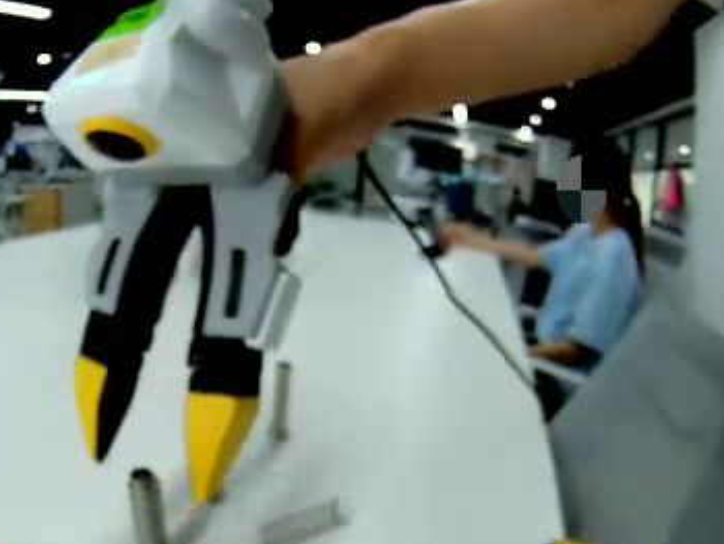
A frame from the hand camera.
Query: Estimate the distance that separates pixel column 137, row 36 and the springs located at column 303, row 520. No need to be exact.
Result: 24 cm
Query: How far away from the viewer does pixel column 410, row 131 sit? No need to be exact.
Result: 552 cm
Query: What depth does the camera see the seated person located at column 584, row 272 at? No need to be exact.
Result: 105 cm
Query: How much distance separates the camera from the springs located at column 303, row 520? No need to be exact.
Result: 21 cm
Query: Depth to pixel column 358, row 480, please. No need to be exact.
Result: 27 cm
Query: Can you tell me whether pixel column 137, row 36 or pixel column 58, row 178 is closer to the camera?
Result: pixel column 137, row 36
